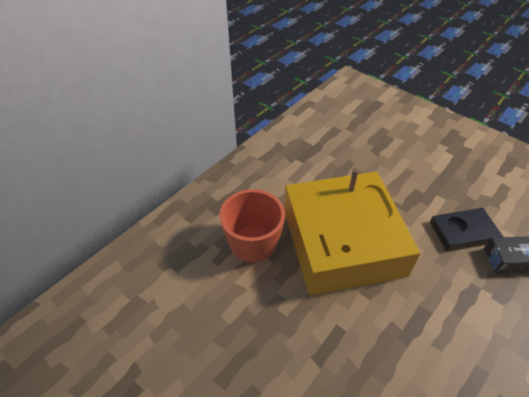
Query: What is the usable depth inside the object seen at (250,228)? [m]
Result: ~0.053 m.
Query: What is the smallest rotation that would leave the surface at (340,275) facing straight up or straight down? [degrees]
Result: ~90°.
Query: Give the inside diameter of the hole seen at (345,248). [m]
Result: ~0.010 m.
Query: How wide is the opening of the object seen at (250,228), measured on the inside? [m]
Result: ~0.062 m.
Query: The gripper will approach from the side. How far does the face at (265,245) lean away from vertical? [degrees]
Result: ~8°.
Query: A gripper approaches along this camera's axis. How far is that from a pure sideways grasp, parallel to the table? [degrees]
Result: ~50°.
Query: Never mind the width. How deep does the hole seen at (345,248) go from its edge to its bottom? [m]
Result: ~0.008 m.
